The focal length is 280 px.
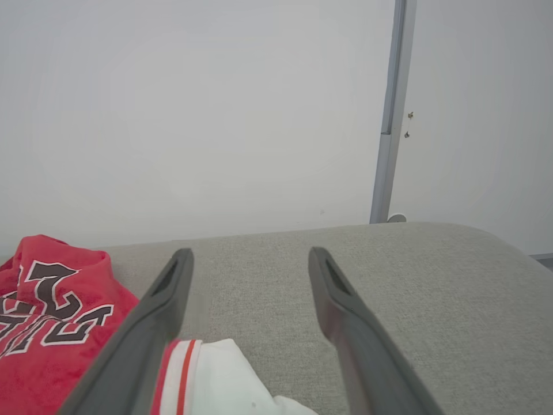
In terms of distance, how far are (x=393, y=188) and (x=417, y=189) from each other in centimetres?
5.7

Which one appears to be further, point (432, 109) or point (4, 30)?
point (432, 109)

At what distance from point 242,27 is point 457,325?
0.478 m

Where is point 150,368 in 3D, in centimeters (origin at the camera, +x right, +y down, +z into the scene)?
(-3.2, 4.1, 6.9)

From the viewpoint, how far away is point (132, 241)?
583mm

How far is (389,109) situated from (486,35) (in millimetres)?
209

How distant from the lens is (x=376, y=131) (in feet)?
1.809

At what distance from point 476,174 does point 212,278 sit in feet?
2.117

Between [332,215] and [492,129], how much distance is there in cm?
38.1

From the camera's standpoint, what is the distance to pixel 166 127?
494mm

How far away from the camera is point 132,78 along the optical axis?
451 mm

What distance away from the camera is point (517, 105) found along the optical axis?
0.622 meters

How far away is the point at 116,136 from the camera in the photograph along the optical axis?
486 millimetres

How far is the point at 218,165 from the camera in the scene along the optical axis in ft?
1.766

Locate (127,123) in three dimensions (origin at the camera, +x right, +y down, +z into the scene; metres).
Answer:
(-0.263, -0.148, 0.481)

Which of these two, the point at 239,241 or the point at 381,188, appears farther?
the point at 381,188

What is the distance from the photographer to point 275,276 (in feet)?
1.083

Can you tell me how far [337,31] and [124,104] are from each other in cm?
37.3

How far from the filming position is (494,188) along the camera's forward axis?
0.703 m

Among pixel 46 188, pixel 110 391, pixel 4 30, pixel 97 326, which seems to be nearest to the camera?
pixel 110 391

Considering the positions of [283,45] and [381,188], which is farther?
[381,188]

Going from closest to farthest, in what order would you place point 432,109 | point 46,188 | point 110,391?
point 110,391 → point 46,188 → point 432,109

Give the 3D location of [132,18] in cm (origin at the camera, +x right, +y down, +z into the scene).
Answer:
(-22.1, -29.3, 41.6)
